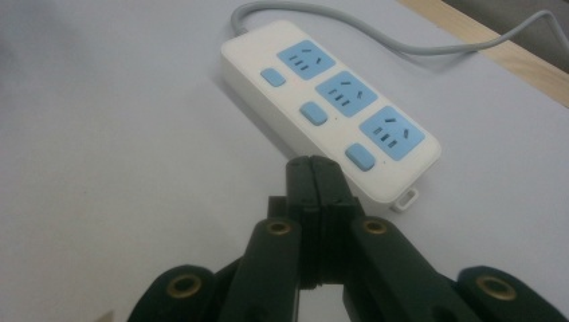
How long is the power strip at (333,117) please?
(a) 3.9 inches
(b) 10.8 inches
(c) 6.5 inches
(c) 6.5 inches
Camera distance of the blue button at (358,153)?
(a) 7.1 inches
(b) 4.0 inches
(a) 7.1 inches
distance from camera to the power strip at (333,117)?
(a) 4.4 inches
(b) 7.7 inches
(b) 7.7 inches
